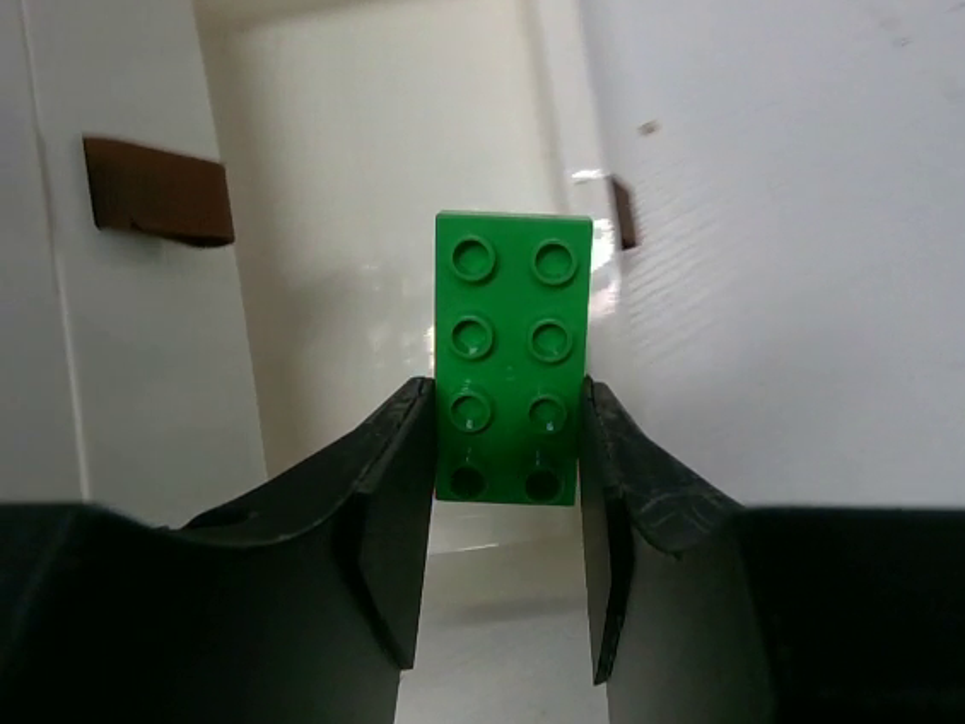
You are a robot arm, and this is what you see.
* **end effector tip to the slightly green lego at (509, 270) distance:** 31 millimeters
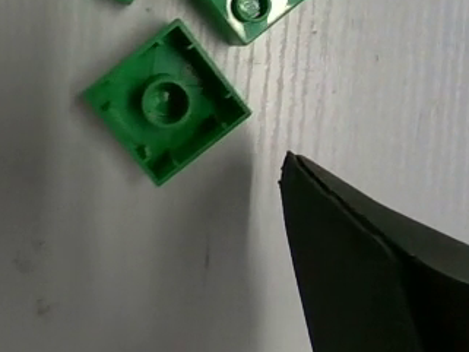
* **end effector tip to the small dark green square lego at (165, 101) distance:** 20 millimeters
